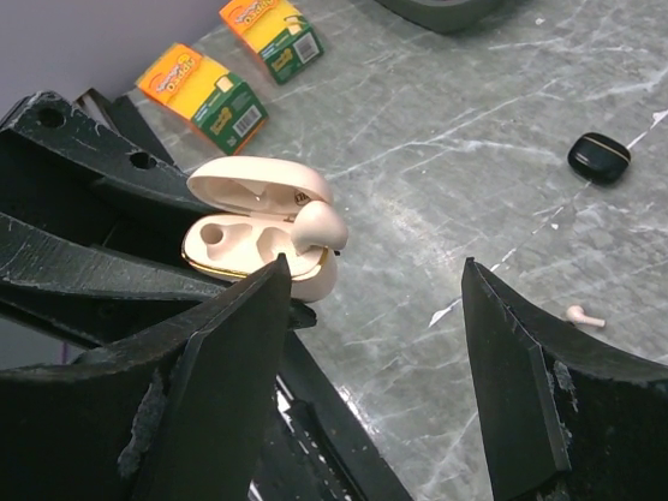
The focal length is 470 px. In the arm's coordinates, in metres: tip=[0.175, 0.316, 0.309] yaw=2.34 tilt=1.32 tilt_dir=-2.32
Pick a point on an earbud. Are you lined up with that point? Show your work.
Earbud: pixel (318, 227)
Going straight down, the gripper lands at: (459, 376)
Gap right in the picture ≈ -0.015 m
Gap up in the picture ≈ 0.012 m
Picture right, in the arm's axes = (cos(yaw), sin(yaw)) = (cos(2.34), sin(2.34)) = (-0.696, 0.718)
Picture up, in the arm's axes = (-sin(yaw), cos(yaw)) = (-0.718, -0.696)
Move = gap right * picture right + gap up * picture up = -0.015 * (-0.696, 0.718) + 0.012 * (-0.718, -0.696) = (0.002, -0.019) m
Target = tip + move = (0.175, 0.316) + (0.002, -0.019) = (0.177, 0.297) m
Distance to move = sqrt(0.002^2 + (-0.019)^2) = 0.019 m
Lined up (within 0.02 m)? 0.019 < 0.02, so yes
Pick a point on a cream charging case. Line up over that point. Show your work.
Cream charging case: pixel (260, 195)
Going straight down, the gripper lands at: (459, 376)
Gap right in the picture ≈ -0.039 m
Gap up in the picture ≈ 0.028 m
Picture right, in the arm's axes = (cos(yaw), sin(yaw)) = (cos(2.34), sin(2.34)) = (-0.696, 0.718)
Picture up, in the arm's axes = (-sin(yaw), cos(yaw)) = (-0.718, -0.696)
Move = gap right * picture right + gap up * picture up = -0.039 * (-0.696, 0.718) + 0.028 * (-0.718, -0.696) = (0.007, -0.047) m
Target = tip + move = (0.175, 0.316) + (0.007, -0.047) = (0.182, 0.269) m
Distance to move = sqrt(0.007^2 + (-0.047)^2) = 0.048 m
Lined up before the move (within 0.02 m)? 0.048 >= 0.02, so no
